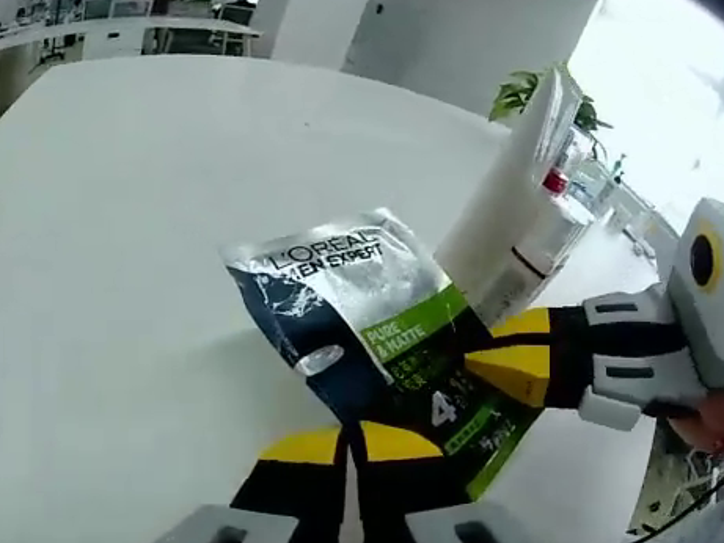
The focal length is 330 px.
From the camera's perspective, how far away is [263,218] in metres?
0.25

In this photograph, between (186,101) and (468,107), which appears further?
(468,107)

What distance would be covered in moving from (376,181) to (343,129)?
0.16 m

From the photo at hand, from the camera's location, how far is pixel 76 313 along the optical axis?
0.438 ft

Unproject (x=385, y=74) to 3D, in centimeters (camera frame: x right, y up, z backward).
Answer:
(23.7, 181.0, -266.3)

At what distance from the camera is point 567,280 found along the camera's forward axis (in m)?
0.39

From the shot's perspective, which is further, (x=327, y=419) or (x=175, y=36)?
(x=175, y=36)

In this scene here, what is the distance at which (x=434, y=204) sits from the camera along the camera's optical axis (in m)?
0.38

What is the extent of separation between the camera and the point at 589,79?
5.197ft

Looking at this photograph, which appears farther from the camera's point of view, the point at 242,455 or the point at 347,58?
the point at 347,58

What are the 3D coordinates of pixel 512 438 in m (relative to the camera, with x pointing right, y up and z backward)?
(0.073, -0.080, -0.133)

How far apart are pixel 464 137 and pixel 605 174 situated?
622 mm

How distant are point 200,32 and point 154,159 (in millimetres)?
2837

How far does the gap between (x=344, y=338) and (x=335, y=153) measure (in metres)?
0.32

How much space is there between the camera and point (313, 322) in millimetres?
130

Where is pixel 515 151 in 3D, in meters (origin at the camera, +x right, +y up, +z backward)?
(0.080, 0.062, -0.150)

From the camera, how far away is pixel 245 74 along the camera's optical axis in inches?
23.41

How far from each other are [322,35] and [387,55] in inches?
29.20

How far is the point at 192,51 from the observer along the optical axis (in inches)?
82.02

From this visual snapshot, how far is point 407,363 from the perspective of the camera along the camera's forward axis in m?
0.14

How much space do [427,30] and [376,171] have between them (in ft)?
8.96

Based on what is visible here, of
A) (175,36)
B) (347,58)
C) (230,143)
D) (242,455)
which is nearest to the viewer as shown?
(242,455)

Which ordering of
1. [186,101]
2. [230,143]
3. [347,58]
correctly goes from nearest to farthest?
[230,143], [186,101], [347,58]
